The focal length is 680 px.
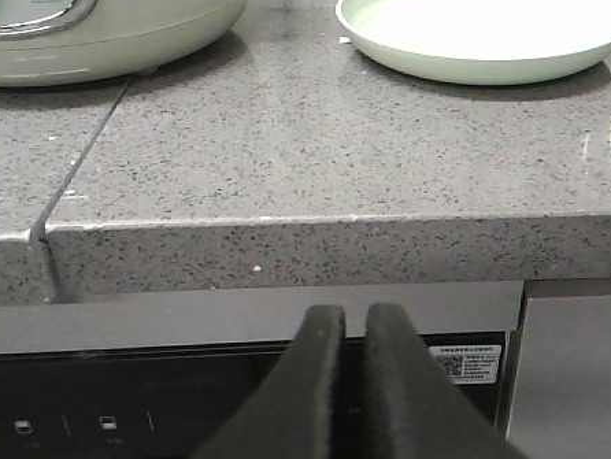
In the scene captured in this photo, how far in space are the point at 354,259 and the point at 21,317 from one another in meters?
0.167

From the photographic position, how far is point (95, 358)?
1.219ft

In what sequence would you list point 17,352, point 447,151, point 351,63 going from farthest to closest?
point 351,63 > point 17,352 > point 447,151

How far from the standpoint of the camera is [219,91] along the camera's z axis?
420 mm

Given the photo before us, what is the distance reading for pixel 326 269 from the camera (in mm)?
319

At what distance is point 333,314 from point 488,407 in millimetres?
310

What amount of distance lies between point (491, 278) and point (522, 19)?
249mm

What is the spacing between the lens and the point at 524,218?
0.983 ft

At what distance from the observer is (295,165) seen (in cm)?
34.3

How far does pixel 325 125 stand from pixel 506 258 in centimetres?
12.6

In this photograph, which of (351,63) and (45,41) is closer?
(45,41)

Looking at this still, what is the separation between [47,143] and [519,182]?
0.246 meters

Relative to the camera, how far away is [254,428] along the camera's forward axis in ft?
0.265

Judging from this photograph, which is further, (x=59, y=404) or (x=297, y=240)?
(x=59, y=404)

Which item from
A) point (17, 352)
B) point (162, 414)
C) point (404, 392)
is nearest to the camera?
point (404, 392)

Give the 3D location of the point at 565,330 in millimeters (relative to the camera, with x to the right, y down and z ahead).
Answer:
(135, 53, 352)

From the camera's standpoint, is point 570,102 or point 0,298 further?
point 570,102

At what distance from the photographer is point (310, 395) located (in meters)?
0.088

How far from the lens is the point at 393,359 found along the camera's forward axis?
0.096 meters

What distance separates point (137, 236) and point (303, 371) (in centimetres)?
23.0

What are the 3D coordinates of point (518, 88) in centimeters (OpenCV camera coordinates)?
(13.0, -8.6, 40.3)

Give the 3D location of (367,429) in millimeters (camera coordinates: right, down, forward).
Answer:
(10, 31, 107)

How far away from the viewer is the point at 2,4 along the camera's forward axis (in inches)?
14.25
